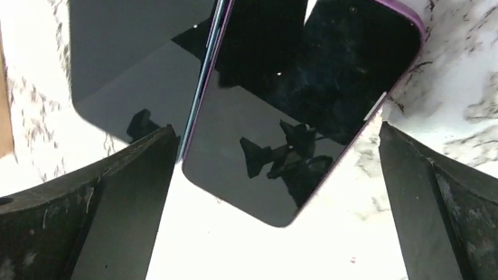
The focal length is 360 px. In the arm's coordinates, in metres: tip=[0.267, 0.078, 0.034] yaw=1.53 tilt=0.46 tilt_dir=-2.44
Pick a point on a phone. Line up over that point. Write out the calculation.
Phone: pixel (307, 88)
Going straight down, the gripper lands at: (287, 119)
Gap right in the picture ≈ 0.010 m
Gap up in the picture ≈ 0.017 m
Picture right, in the arm's axes = (cos(yaw), sin(yaw)) = (cos(1.53), sin(1.53)) = (0.041, 0.999)
Picture up, in the arm's axes = (-sin(yaw), cos(yaw)) = (-0.999, 0.041)
Move = gap right * picture right + gap up * picture up = 0.010 * (0.041, 0.999) + 0.017 * (-0.999, 0.041) = (-0.017, 0.011) m
New position = tip + move = (0.267, 0.078) + (-0.017, 0.011) = (0.250, 0.089) m
Length of the move = sqrt((-0.017)^2 + 0.011^2) = 0.02025 m
Lined up before moving (within 0.02 m)? 0.02025 >= 0.02, so no
